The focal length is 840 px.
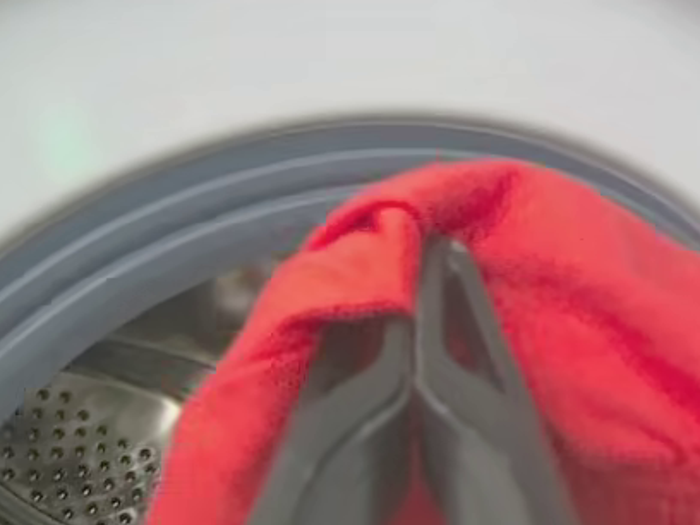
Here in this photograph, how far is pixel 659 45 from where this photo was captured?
234mm

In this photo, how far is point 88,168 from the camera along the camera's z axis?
0.22 meters

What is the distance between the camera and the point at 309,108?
223mm

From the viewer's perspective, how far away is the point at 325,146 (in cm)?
22.7

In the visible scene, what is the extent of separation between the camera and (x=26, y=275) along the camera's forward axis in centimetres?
22.4

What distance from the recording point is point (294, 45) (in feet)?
0.71

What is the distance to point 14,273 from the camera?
22.4cm

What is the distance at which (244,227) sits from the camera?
0.746 ft

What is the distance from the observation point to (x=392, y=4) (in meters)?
0.22

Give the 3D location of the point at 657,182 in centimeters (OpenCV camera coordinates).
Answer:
(9.5, -2.4, 25.2)
